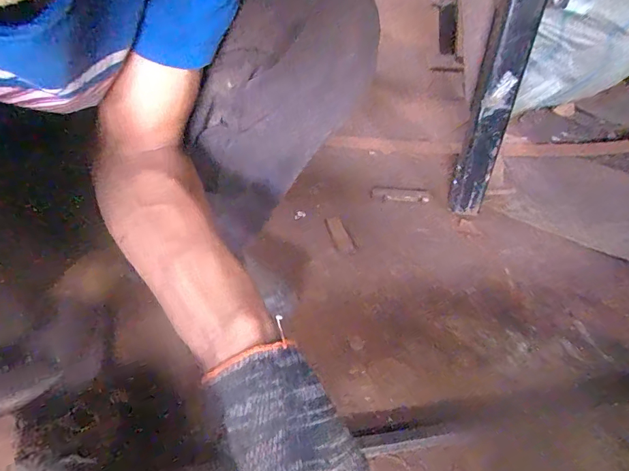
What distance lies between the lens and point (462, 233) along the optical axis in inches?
27.76

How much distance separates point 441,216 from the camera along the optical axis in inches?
28.73

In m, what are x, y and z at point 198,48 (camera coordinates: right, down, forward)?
(-0.083, -0.134, 0.299)

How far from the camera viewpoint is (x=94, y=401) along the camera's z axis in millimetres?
421

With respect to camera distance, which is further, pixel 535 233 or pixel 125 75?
pixel 535 233

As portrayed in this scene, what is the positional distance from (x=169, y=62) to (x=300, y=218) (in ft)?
1.461

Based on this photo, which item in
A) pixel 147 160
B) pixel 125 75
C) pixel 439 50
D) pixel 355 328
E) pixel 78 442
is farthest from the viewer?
pixel 439 50

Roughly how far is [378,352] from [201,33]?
1.463 ft

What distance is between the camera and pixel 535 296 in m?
0.612

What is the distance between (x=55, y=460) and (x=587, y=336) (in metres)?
0.661

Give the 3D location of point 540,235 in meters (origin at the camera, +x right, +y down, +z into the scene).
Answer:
(0.401, 0.001, 0.700)

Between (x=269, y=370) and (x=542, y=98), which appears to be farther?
(x=542, y=98)

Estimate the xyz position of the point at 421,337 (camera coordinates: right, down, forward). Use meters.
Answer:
(0.153, 0.147, 0.573)

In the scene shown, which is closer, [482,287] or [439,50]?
[482,287]

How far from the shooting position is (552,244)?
687 millimetres

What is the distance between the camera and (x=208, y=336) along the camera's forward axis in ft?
0.830

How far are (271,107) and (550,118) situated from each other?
0.864 m

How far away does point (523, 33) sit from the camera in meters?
0.514

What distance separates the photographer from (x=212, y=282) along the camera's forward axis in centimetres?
26.5

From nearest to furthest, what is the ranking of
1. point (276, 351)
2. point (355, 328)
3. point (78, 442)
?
point (276, 351) < point (78, 442) < point (355, 328)

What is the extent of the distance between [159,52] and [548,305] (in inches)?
23.84

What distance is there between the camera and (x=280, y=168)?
0.412 m

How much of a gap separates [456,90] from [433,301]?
0.639m
